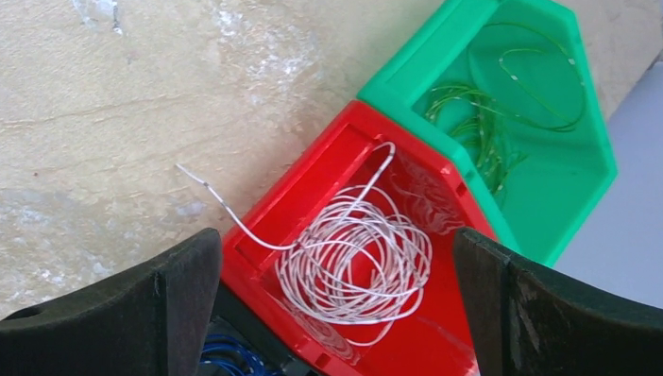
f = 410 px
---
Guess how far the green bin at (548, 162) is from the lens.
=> The estimated depth of the green bin at (548, 162) from the camera is 31.8 cm.
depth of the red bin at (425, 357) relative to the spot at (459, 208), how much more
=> Subtracting the depth of the spot at (459, 208) from that of the red bin at (425, 357) gives 5.8 cm.
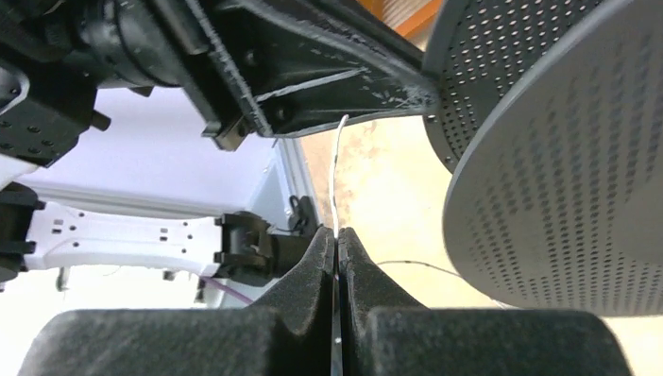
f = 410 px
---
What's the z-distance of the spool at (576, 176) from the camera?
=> The distance between the lens and the spool at (576, 176) is 12.1 cm.
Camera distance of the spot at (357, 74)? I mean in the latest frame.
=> The z-distance from the camera to the spot at (357, 74) is 16.9 cm.
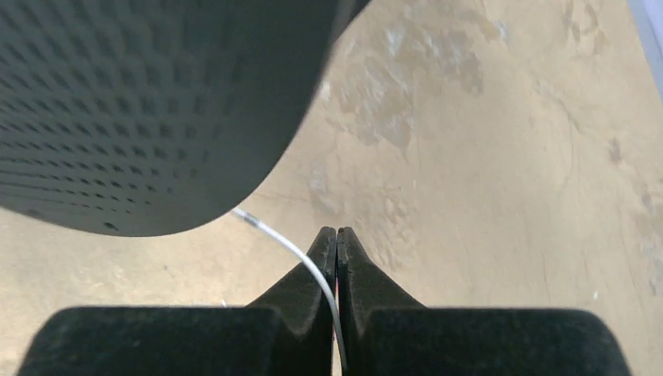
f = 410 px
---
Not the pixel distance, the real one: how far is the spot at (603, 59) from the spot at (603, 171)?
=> The actual distance between the spot at (603, 59) and the spot at (603, 171) is close to 10.6 cm.
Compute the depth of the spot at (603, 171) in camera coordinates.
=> Seen from the camera, the spot at (603, 171) lies at a depth of 37.7 cm.
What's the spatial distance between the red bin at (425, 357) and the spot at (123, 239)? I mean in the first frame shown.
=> As the crow flies, the red bin at (425, 357) to the spot at (123, 239) is 20.6 cm.
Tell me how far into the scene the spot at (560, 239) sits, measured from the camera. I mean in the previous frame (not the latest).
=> Relative to the camera, the spot at (560, 239) sits at a depth of 14.3 cm.
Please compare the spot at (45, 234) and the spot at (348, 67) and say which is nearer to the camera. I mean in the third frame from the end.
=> The spot at (45, 234) and the spot at (348, 67) differ in depth, and the closer of them is the spot at (45, 234).
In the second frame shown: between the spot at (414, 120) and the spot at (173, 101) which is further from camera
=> Of the spot at (414, 120) and the spot at (173, 101), the camera is farther from the spot at (173, 101).
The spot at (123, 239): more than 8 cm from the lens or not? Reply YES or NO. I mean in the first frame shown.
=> YES
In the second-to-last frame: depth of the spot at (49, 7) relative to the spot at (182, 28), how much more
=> Depth-wise, the spot at (49, 7) exceeds the spot at (182, 28) by 3.3 cm.
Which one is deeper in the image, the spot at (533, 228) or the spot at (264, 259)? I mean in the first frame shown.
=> Between the spot at (264, 259) and the spot at (533, 228), the object deeper in the scene is the spot at (533, 228).
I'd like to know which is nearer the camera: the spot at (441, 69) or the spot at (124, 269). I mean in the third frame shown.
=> Between the spot at (441, 69) and the spot at (124, 269), the one more in the foreground is the spot at (124, 269).
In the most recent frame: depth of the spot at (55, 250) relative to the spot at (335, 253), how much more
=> Along the depth axis, the spot at (55, 250) lies beyond the spot at (335, 253) by 18.0 cm.
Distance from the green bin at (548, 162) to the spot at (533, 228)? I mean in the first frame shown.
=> In the real scene, the spot at (533, 228) and the green bin at (548, 162) are separated by 5.6 cm, point to point.
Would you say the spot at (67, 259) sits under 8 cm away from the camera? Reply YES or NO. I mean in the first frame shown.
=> NO
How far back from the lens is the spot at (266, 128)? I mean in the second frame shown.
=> Along the camera's viewing axis, the spot at (266, 128) is 19.2 cm out.
